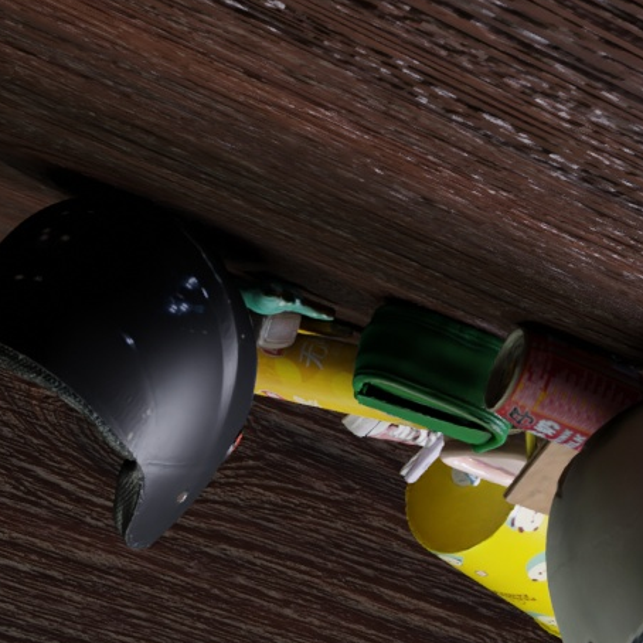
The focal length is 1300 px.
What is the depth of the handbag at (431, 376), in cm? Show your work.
Edges: (353, 372), (511, 427)
True span across the view ≈ 12.9 cm
Span in the image = √((511 − 353)² + (427 − 372)²) = 167 px
Distance = focal length × true span ÷ span in the image = 1300 × 12.9 ÷ 167 = 100.4 cm
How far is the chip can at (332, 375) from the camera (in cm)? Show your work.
Edges: (254, 389), (416, 425)
True span across the view ≈ 15.9 cm
Span in the image = √((416 − 254)² + (425 − 389)²) = 166 px
Distance = focal length × true span ÷ span in the image = 1300 × 15.9 ÷ 166 = 124.5 cm
